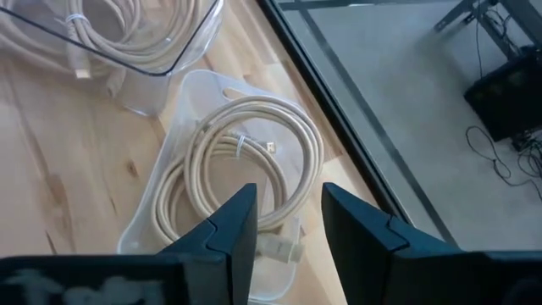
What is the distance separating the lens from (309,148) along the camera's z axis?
0.831ft

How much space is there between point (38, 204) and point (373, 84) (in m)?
1.928

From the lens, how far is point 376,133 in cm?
170.7

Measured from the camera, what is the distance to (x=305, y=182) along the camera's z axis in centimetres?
24.7

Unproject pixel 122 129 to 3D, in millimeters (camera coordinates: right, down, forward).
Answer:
(-163, -24, 306)

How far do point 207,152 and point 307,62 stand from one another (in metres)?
0.235

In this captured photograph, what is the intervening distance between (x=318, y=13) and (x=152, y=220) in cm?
201.5

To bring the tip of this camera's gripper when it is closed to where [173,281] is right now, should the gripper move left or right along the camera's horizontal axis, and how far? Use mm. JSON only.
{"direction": "left", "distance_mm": 23}

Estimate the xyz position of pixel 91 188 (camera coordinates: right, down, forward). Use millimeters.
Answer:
(-176, 38, 273)

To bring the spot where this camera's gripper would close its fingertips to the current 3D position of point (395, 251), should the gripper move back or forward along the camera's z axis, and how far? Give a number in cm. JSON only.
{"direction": "back", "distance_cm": 4.7}

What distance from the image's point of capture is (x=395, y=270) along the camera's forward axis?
6.2cm

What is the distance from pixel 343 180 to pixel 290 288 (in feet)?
0.530

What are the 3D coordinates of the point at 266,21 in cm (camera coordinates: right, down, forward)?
(-0.4, -21.5, 45.9)

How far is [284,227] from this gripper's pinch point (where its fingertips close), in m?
0.150

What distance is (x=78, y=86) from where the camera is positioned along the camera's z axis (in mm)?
306

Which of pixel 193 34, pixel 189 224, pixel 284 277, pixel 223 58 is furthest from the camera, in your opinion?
pixel 223 58

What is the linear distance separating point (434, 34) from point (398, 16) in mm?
412

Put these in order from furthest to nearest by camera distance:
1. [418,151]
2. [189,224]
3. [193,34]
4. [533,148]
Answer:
[533,148] → [418,151] → [189,224] → [193,34]

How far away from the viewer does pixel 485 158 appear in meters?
2.036

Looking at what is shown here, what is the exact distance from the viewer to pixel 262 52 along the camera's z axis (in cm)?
42.8

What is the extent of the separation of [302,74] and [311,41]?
4.914 feet

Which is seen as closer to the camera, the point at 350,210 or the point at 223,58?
the point at 350,210

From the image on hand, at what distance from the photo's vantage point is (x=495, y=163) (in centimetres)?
206.7

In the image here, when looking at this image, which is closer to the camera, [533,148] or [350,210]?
[350,210]

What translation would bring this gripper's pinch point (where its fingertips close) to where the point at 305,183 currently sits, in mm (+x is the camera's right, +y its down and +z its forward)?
(22, 11, 138)

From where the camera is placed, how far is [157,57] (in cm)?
28.1

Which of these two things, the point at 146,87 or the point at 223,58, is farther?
the point at 223,58
